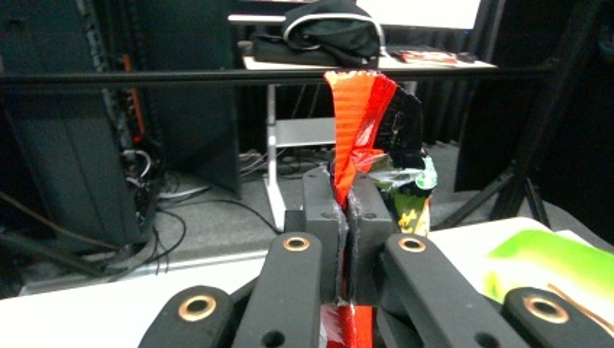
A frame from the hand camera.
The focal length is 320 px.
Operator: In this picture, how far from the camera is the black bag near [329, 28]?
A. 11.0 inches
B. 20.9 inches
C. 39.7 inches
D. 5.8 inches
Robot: C
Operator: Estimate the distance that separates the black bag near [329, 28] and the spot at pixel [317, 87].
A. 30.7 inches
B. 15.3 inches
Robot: A
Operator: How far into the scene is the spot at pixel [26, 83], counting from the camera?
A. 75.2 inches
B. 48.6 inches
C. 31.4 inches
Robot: C
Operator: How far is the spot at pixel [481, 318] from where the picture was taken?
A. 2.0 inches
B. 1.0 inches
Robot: A
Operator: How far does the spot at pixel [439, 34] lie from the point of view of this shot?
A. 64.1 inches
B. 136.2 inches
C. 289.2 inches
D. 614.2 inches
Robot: A
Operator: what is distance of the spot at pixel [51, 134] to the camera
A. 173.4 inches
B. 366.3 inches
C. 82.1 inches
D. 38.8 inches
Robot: D
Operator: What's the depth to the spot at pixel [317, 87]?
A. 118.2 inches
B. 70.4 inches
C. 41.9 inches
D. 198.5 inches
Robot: B
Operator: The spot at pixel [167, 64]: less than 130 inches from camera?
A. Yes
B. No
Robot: A
